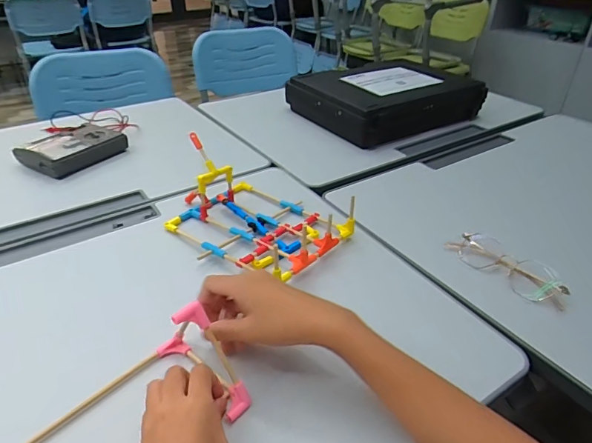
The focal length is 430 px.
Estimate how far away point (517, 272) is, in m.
0.52
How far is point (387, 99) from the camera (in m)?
0.93
